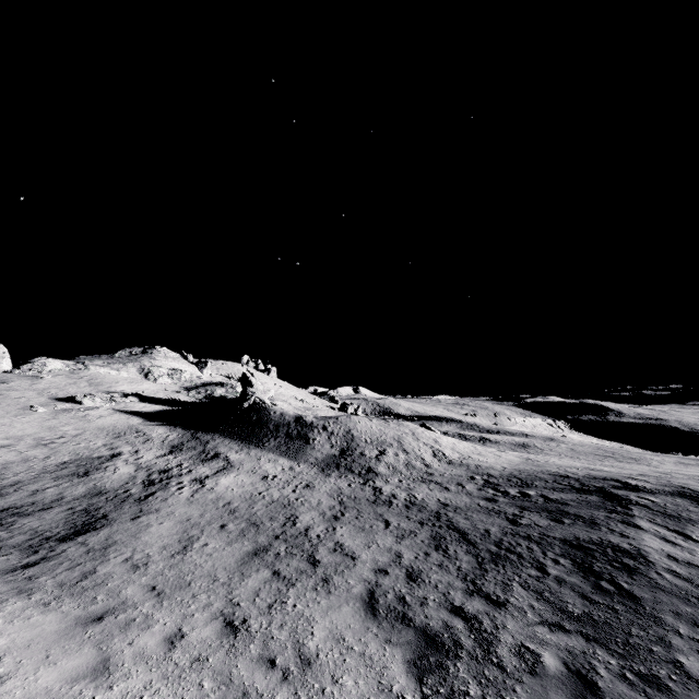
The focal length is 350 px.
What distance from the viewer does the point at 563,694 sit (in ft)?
18.4

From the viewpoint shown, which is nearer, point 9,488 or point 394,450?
point 9,488

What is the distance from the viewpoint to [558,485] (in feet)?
57.3

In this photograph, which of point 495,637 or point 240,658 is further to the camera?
point 495,637

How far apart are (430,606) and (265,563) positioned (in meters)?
4.72

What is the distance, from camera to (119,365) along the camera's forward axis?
46250 mm

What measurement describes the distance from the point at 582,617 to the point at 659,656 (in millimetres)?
1327

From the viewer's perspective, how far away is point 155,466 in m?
20.4

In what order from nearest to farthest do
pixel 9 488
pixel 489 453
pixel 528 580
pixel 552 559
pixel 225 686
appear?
pixel 225 686
pixel 528 580
pixel 552 559
pixel 9 488
pixel 489 453

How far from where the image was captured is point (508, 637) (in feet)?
22.6

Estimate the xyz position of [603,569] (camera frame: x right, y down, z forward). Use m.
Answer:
(6.65, 5.77, 9.16)

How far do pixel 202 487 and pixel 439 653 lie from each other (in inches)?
546

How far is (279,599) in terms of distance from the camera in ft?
26.7

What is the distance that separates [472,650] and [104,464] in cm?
2127

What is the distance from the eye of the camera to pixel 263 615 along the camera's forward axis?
24.6 ft

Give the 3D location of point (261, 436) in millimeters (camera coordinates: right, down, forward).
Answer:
(-6761, 6677, 26875)

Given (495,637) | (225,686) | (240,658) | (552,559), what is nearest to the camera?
(225,686)

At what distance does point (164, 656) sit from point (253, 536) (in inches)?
222

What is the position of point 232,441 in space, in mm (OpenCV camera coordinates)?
(-8750, 6878, 26047)

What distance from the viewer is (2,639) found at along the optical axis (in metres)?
6.33

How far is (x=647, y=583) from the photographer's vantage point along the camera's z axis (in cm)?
840

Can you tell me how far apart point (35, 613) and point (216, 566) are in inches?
149

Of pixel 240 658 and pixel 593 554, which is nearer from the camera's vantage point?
pixel 240 658
